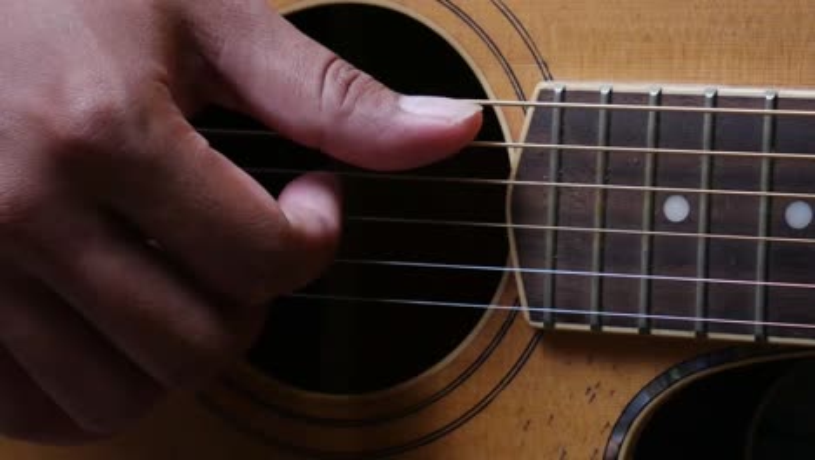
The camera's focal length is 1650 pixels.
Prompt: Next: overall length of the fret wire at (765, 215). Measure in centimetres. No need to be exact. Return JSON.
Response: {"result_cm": 6}

